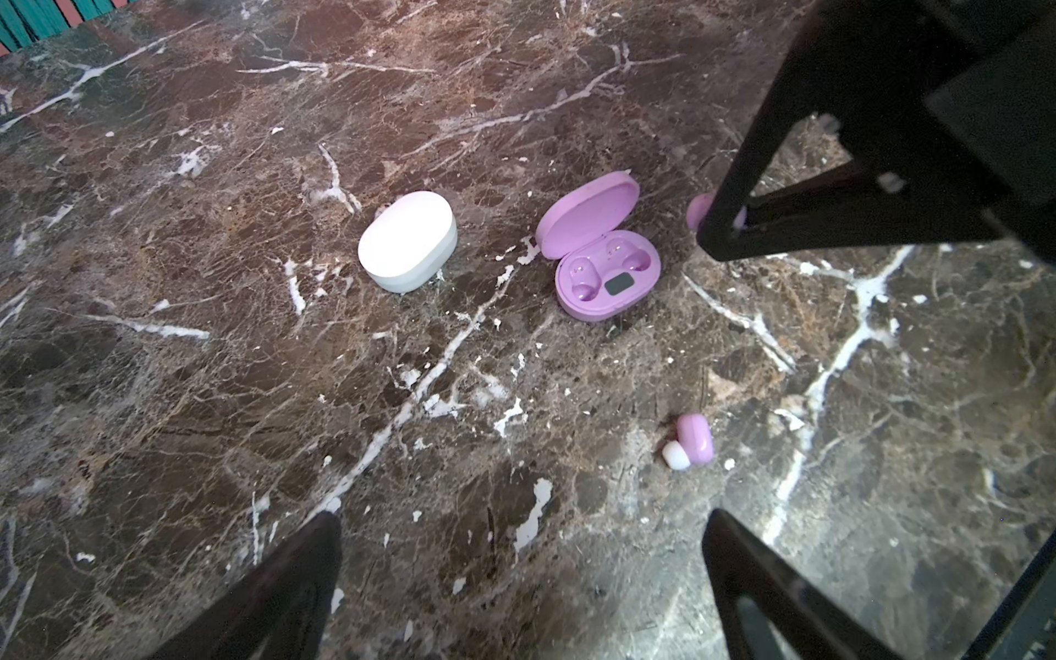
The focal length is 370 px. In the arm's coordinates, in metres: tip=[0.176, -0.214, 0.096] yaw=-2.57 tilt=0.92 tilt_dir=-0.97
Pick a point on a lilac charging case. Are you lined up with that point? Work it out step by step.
Lilac charging case: at (606, 276)
Where the gripper would land, going straight down: (521, 522)
Gap right in the picture ≈ 0.048 m
Gap up in the picture ≈ 0.110 m
Picture right, in the arm's axes = (cos(yaw), sin(yaw)) = (cos(-2.57), sin(-2.57)) = (-0.841, -0.541)
Picture up, in the arm's axes = (-sin(yaw), cos(yaw)) = (0.541, -0.841)
Move = gap right * picture right + gap up * picture up = 0.048 * (-0.841, -0.541) + 0.110 * (0.541, -0.841) = (0.019, -0.118) m
Goal = tip + move = (0.176, -0.214) + (0.019, -0.118) = (0.195, -0.332) m
Distance to move = sqrt(0.019^2 + (-0.118)^2) = 0.120 m
Lined up (within 0.02 m)? 0.120 >= 0.02, so no
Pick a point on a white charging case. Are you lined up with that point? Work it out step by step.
White charging case: at (408, 239)
Where the gripper would land, going straight down: (521, 522)
Gap right in the picture ≈ -0.060 m
Gap up in the picture ≈ 0.132 m
Picture right, in the arm's axes = (cos(yaw), sin(yaw)) = (cos(-2.57), sin(-2.57)) = (-0.841, -0.541)
Picture up, in the arm's axes = (-sin(yaw), cos(yaw)) = (0.541, -0.841)
Move = gap right * picture right + gap up * picture up = -0.060 * (-0.841, -0.541) + 0.132 * (0.541, -0.841) = (0.122, -0.079) m
Goal = tip + move = (0.176, -0.214) + (0.122, -0.079) = (0.298, -0.293) m
Distance to move = sqrt(0.122^2 + (-0.079)^2) = 0.145 m
Lined up (within 0.02 m)? 0.145 >= 0.02, so no
